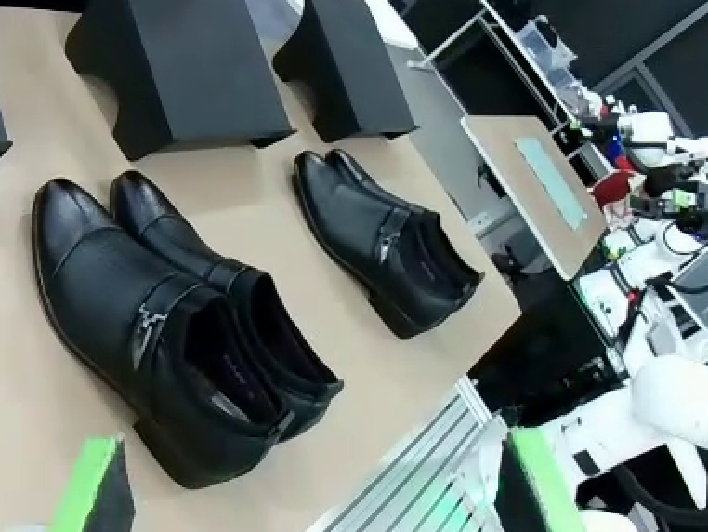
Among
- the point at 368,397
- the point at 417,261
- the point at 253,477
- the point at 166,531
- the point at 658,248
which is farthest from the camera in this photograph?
the point at 658,248

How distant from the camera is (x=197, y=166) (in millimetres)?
711

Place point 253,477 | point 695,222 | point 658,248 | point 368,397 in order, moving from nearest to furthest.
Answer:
point 253,477 < point 368,397 < point 695,222 < point 658,248

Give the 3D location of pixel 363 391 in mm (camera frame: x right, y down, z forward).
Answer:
(11, 134, 714)

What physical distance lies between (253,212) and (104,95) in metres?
0.208

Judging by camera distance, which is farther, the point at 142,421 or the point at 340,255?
the point at 340,255

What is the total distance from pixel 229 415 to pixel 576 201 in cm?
254.6

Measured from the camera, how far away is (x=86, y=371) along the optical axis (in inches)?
18.46

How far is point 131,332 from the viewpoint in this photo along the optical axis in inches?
17.50

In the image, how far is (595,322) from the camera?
6.651ft

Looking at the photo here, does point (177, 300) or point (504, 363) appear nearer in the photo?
point (177, 300)

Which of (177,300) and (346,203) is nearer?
(177,300)

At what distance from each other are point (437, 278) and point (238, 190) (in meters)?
0.258

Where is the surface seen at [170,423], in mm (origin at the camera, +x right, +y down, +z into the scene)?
(-126, 109, 444)

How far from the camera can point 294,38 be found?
0.960 m

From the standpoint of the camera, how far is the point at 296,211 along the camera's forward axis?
0.811 meters

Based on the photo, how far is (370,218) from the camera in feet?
2.642

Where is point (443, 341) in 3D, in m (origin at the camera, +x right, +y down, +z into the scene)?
(0.123, 0.103, 0.915)

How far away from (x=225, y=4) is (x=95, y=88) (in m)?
0.191

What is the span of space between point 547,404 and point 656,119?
49.58 inches

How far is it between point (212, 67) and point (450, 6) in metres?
4.526

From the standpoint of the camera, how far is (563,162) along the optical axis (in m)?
2.966

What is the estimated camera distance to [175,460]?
1.511ft
